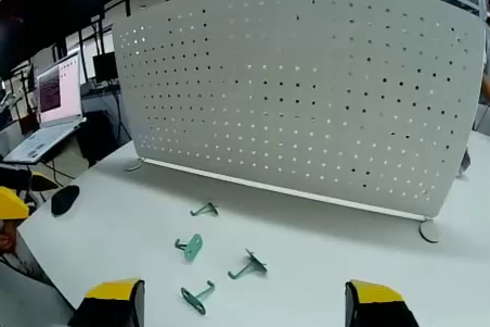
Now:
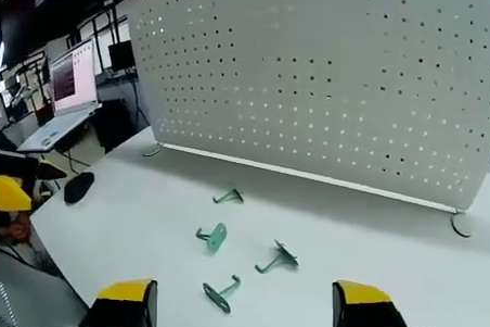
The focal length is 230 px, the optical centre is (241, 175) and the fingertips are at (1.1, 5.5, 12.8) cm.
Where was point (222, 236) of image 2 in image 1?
[198, 245]
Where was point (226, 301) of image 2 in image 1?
[201, 304]
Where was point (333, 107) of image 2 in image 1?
[301, 125]
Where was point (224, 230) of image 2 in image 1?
[200, 241]
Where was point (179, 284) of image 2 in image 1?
[159, 288]
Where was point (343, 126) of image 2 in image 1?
[310, 143]
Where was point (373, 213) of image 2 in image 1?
[340, 223]
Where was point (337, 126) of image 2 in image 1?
[305, 143]
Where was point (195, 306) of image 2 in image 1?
[173, 309]
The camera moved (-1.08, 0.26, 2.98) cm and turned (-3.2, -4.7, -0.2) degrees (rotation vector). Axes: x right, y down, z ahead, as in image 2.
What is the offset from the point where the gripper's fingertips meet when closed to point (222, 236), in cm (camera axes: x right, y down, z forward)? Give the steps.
Match in image 1: (198, 245)
Lens distortion: small
Corrected for the turn = (198, 245) rotated by (3.2, 4.7, 0.2) degrees = (218, 230)
Parallax in y = 230 - 236 = -6 px, too small to triangulate
Estimated depth ~ 30.5 cm
Right of the camera ~ -2.6 cm
Down from the camera ~ 8.3 cm
From the fingertips = (right, down, depth) - fingertips = (-2.6, 8.3, 30.5) - (1.1, 5.5, 12.8) = (-3.7, 2.8, 17.7) cm
Between the fingers? no
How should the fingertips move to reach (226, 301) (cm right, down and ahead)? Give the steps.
Match in image 1: (201, 304)
Lens distortion: too large to triangulate
Estimated depth ~ 21.3 cm
Right of the camera ~ -1.6 cm
Down from the camera ~ 13.1 cm
From the fingertips = (right, down, depth) - fingertips = (-1.6, 13.1, 21.3) - (1.1, 5.5, 12.8) = (-2.7, 7.6, 8.5) cm
Between the fingers? no
